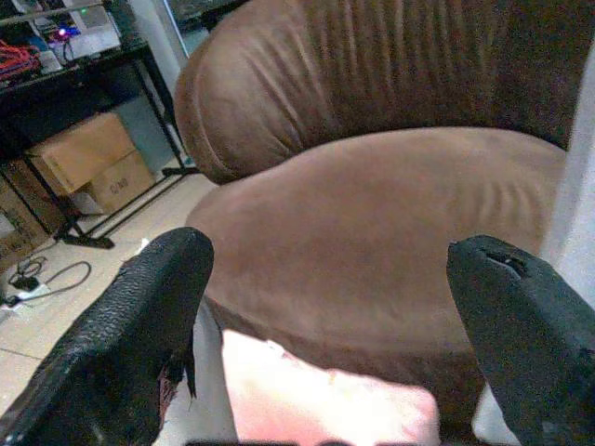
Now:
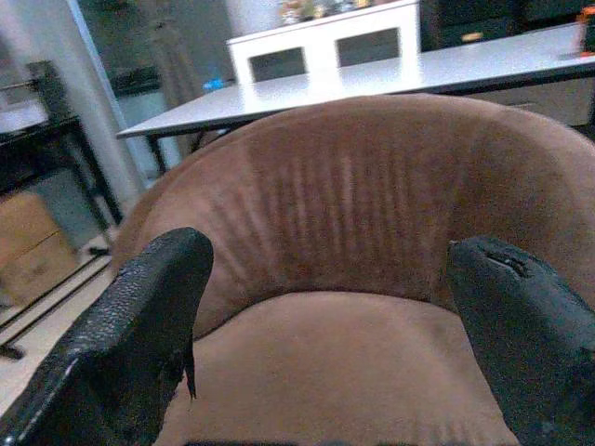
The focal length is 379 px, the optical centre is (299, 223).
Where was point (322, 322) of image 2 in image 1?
[372, 146]
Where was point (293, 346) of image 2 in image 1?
[342, 161]
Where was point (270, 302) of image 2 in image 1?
[322, 145]
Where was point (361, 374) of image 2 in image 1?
[407, 166]
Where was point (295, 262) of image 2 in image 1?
[346, 101]
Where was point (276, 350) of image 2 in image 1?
[326, 165]
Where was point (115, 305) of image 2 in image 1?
on the gripper
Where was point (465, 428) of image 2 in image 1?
[512, 185]
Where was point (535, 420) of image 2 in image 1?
on the gripper
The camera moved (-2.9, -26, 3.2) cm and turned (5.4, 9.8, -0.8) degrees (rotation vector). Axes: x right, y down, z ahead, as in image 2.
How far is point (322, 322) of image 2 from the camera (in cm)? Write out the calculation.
In image 1: (372, 146)
Lens distortion: small
Corrected for the turn = (372, 146) rotated by (-5.4, -9.8, 0.8) degrees = (306, 184)
Shift in y = 184 − 322 = -138 px
Pixels from centre = 184 − 223 = -39 px
Depth = (focal length × move down − pixels from centre × move ahead) / shift = (379 × (-26) − (-39) × 3.2) / (-138) = (-9854 − (-124.8)) / (-138) = -9729.2 / (-138) = 70.5 cm
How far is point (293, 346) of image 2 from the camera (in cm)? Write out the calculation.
In image 1: (342, 161)
Lens distortion: small
Corrected for the turn = (342, 161) rotated by (-5.4, -9.8, 0.8) degrees = (277, 198)
Shift in y = 198 − 346 = -148 px
Pixels from centre = 198 − 223 = -25 px
Depth = (focal length × move down − pixels from centre × move ahead) / shift = (379 × (-26) − (-25) × 3.2) / (-148) = (-9854 − (-80)) / (-148) = -9774 / (-148) = 66.0 cm
